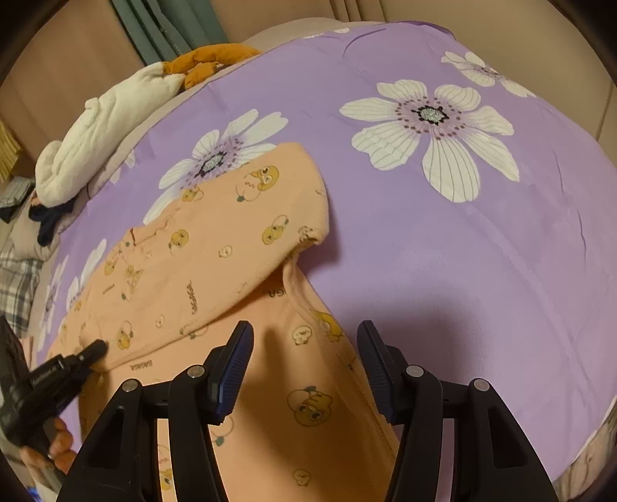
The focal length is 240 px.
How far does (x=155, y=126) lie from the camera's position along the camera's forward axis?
1.291 feet

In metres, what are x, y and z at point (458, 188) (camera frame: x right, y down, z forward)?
(0.124, -0.064, 0.161)

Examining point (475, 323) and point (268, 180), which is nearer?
point (475, 323)

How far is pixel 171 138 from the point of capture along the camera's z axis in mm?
395

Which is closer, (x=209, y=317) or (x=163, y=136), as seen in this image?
(x=209, y=317)

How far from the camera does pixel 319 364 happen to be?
12.8cm

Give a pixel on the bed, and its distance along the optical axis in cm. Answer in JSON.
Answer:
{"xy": [463, 251], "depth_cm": 13.7}

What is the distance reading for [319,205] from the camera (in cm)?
16.6

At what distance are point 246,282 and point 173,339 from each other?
8.2 cm

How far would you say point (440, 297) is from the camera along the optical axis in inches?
5.09

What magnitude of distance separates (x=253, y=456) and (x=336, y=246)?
0.151 m

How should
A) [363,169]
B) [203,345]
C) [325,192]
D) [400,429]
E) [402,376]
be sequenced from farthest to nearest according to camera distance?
[363,169]
[325,192]
[203,345]
[400,429]
[402,376]

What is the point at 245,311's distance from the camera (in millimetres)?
158

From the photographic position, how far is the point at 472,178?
161 millimetres

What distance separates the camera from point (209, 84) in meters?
0.364

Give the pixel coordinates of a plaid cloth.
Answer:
[19, 286]

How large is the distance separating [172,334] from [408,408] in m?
0.178

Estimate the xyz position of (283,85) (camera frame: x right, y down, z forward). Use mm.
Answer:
(-45, -333, 347)

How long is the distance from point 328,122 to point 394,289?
0.734 ft
